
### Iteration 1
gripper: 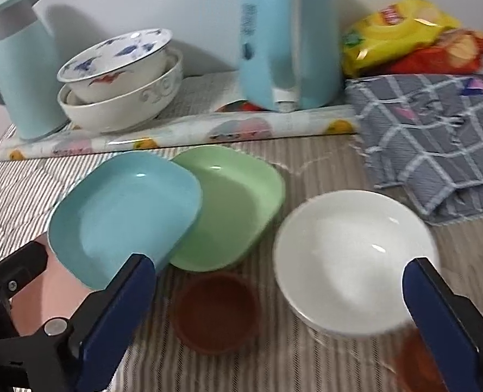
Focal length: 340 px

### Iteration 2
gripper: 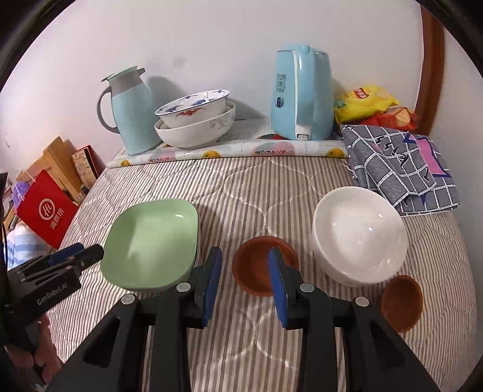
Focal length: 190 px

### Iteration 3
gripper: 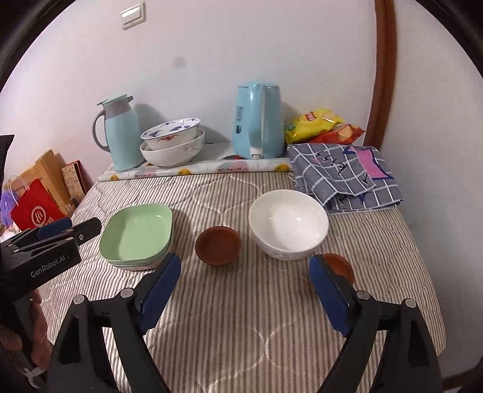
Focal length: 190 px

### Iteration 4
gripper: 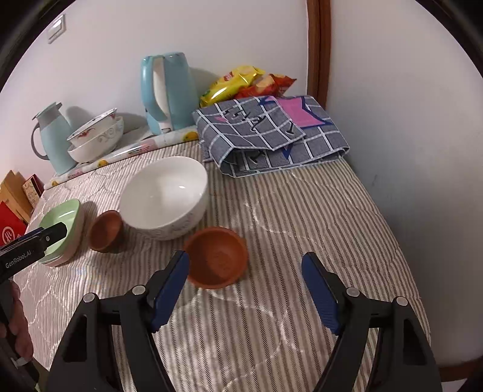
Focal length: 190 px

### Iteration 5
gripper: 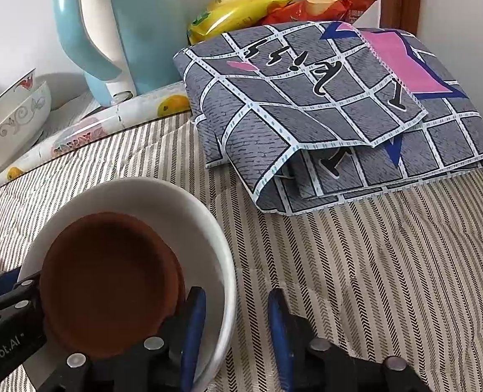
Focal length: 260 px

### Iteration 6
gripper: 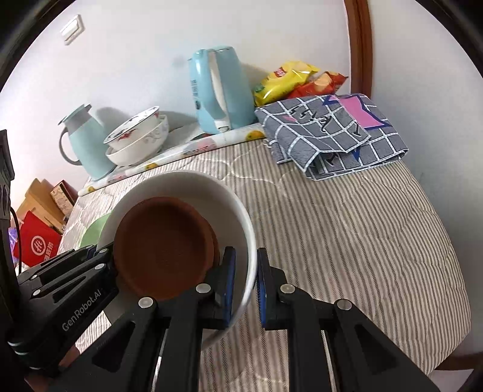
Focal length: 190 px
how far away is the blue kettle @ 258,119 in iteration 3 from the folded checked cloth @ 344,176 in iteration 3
Estimated: 23 centimeters.
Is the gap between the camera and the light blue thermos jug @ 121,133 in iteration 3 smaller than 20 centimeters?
No
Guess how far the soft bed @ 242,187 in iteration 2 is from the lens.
Close to 31 centimeters.
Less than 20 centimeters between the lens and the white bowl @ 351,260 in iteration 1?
No
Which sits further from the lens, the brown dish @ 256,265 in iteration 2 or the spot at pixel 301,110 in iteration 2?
The spot at pixel 301,110 in iteration 2 is deeper.
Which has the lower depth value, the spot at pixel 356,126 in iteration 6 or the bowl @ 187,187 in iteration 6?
That's the bowl @ 187,187 in iteration 6.
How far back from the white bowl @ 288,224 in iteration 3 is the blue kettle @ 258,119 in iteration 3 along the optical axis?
Roughly 5 centimeters.
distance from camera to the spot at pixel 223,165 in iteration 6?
35 centimeters.
